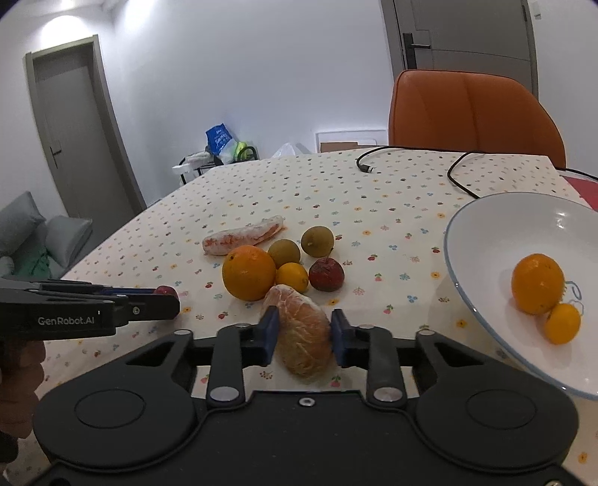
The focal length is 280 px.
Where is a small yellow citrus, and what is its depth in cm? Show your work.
Position in the image: (293, 276)
Endpoints: (277, 270), (308, 281)
Size in the image = √((308 − 277)² + (281 − 270)²) = 33 px
True size ≈ 2.4 cm
Distance = focal length × true size ÷ size in the image = 280 × 2.4 ÷ 33 = 20.4 cm
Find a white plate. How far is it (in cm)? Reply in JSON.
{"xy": [497, 230], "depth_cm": 19.1}
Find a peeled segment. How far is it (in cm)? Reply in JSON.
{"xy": [304, 348], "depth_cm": 12.2}
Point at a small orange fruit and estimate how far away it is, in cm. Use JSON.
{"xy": [538, 279], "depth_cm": 12.3}
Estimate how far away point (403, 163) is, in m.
0.40
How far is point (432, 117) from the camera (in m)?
0.50
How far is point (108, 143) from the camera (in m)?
2.07
